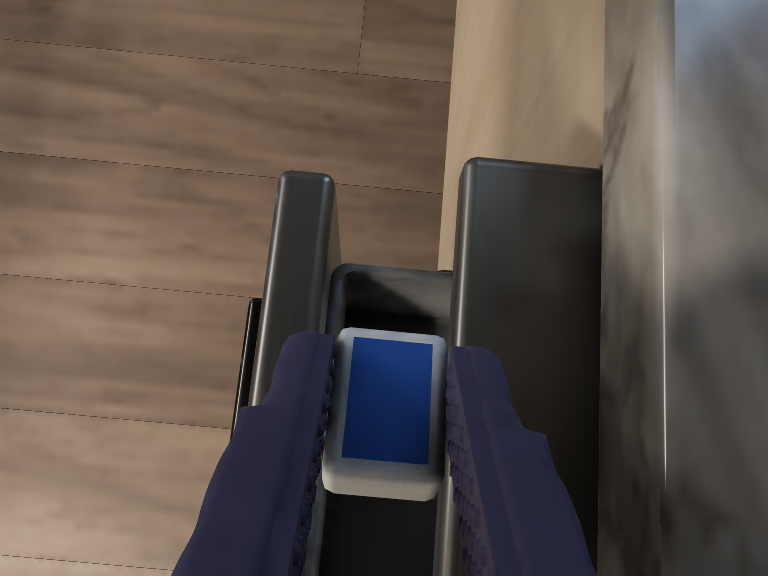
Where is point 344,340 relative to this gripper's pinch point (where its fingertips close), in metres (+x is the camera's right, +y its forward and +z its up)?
(-0.010, -0.003, 0.008)

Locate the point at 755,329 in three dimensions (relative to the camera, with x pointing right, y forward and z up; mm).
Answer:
(74, 142, -8)

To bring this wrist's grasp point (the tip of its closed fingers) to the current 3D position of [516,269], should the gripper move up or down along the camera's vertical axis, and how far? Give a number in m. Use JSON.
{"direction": "up", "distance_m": 0.025}

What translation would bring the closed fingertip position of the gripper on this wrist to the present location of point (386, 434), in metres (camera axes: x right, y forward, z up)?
(-0.001, -0.015, -0.011)

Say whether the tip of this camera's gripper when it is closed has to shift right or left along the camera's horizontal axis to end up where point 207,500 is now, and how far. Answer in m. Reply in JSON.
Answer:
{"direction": "left", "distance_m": 0.026}

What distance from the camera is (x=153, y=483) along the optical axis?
991mm

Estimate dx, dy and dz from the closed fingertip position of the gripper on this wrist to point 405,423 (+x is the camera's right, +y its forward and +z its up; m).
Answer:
(0.003, -0.014, -0.009)

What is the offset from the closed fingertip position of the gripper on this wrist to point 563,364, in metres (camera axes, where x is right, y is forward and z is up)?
(0.046, 0.023, -0.001)

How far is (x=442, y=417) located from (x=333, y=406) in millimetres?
24

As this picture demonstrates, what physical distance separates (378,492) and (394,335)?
0.035 meters

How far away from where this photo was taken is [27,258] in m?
1.062

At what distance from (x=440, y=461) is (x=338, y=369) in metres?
0.030

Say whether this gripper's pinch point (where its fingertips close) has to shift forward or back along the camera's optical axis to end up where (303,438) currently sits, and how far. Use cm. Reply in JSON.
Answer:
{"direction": "back", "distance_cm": 4.7}

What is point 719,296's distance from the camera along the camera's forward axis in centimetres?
14.4

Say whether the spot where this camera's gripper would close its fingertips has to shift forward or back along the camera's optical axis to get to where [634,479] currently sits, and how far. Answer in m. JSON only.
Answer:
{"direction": "back", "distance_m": 0.019}

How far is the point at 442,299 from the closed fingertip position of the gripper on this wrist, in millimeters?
100

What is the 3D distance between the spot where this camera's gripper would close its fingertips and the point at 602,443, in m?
0.053

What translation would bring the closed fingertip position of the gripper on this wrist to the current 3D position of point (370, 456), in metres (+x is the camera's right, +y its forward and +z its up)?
(-0.004, -0.018, -0.015)

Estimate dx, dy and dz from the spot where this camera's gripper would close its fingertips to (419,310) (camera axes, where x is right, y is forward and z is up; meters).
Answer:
(0.013, 0.118, 0.011)

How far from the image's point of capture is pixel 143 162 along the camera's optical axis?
1106 mm
